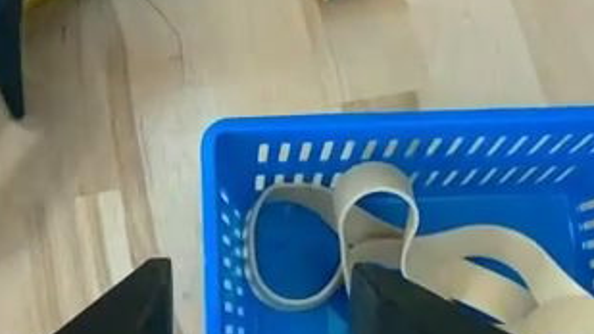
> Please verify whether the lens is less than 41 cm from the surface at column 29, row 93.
yes
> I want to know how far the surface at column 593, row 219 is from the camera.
about 24.3 cm
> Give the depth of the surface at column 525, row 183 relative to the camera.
about 24.7 cm
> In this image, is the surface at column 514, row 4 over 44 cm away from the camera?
no
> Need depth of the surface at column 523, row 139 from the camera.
about 21.4 cm
